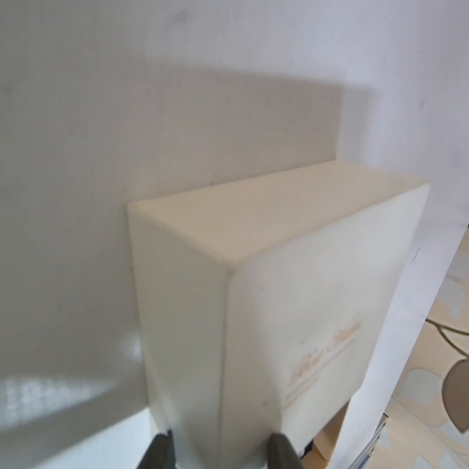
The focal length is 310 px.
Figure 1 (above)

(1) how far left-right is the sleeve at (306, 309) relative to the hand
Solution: right by 0.8 inches
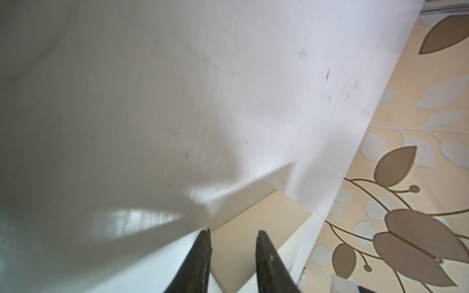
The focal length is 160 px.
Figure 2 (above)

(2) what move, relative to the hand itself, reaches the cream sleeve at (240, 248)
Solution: right by 0.2 inches, down by 0.6 inches, forward by 0.1 inches
